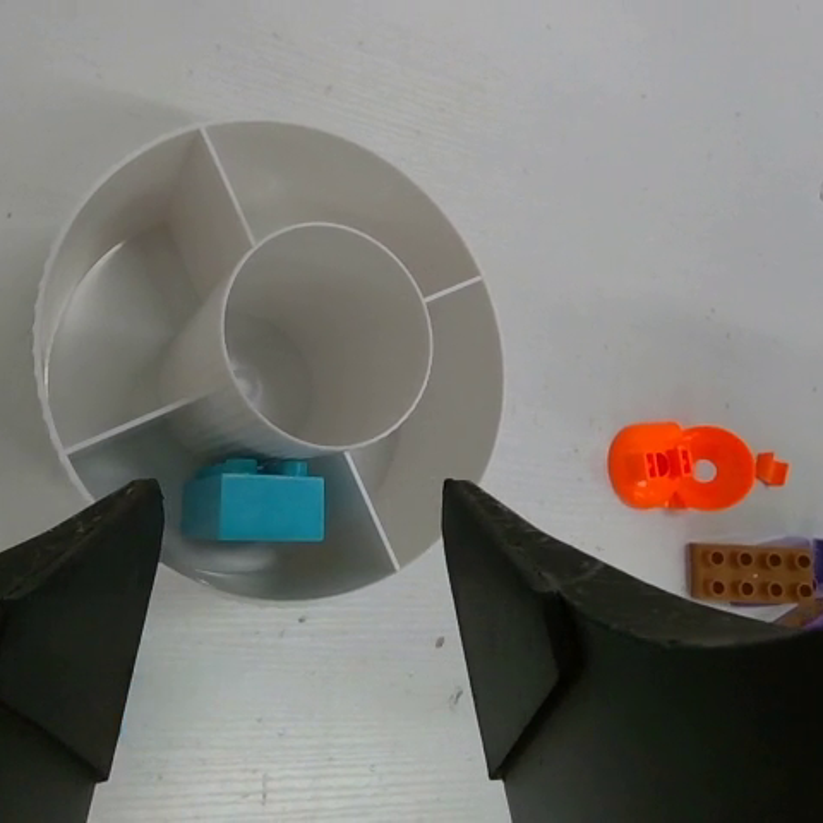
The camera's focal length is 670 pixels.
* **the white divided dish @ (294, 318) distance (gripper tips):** 10.8 cm
